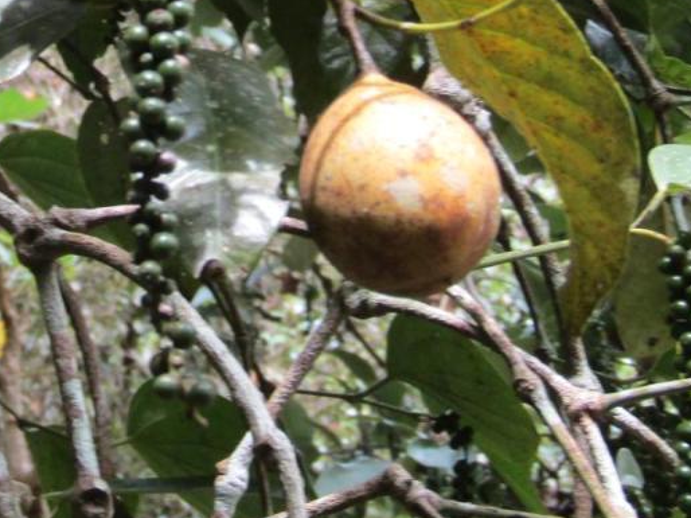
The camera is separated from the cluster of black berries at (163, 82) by 54.4 centimetres.
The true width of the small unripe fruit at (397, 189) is 5.0 centimetres.
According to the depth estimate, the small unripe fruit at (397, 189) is 59.9 centimetres from the camera.
